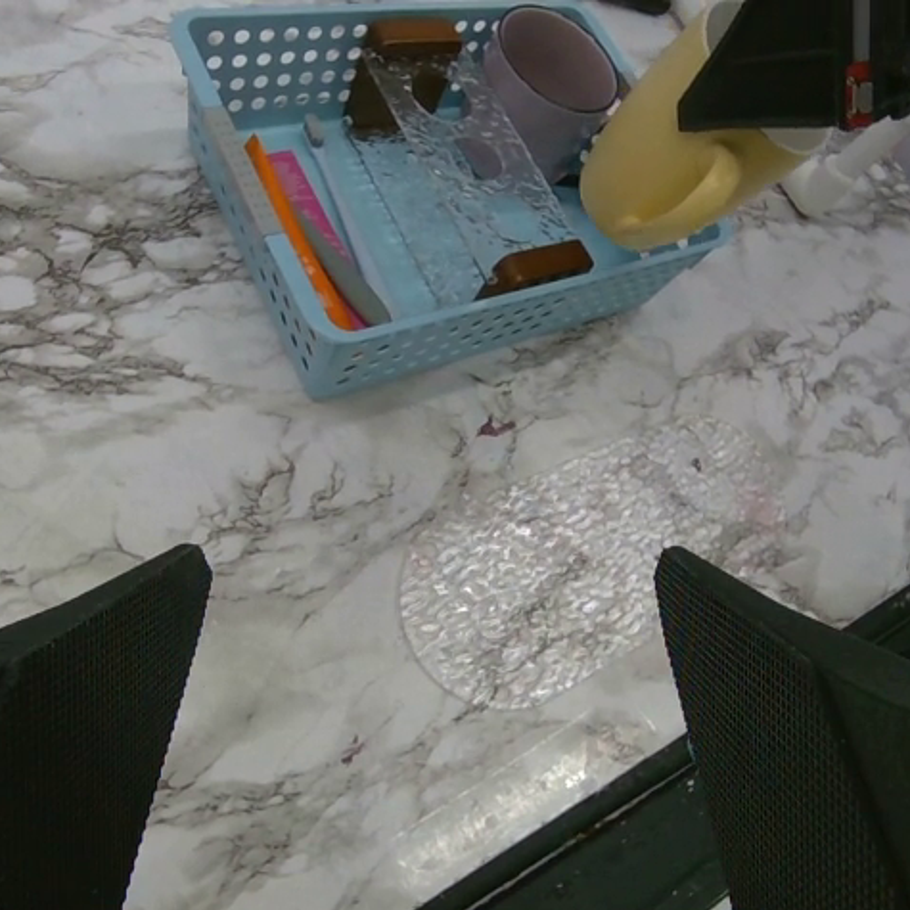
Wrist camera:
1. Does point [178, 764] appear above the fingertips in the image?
No.
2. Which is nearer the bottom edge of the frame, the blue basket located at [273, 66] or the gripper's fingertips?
The gripper's fingertips.
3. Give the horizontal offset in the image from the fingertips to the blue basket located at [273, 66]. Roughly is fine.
11 cm to the left.
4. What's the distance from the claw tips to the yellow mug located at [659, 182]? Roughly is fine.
About 27 cm.
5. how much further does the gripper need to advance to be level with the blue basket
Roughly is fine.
About 39 cm.
